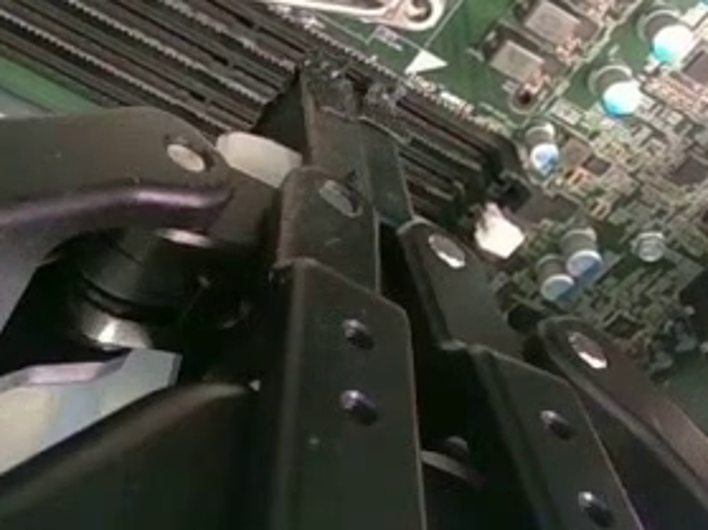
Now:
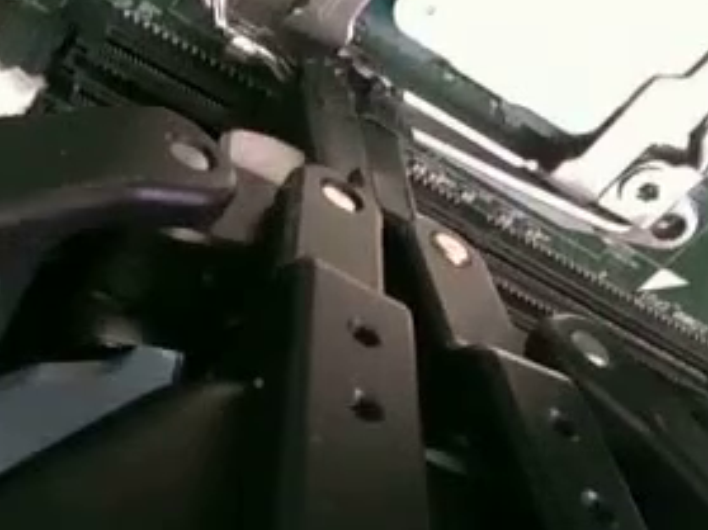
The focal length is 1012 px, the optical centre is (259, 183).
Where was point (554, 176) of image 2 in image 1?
out of view
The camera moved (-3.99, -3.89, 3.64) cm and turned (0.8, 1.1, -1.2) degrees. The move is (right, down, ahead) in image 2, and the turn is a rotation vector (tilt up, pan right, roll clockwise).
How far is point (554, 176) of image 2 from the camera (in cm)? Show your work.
In image 1: out of view, so can't triangulate
Depth ≈ 15.7 cm
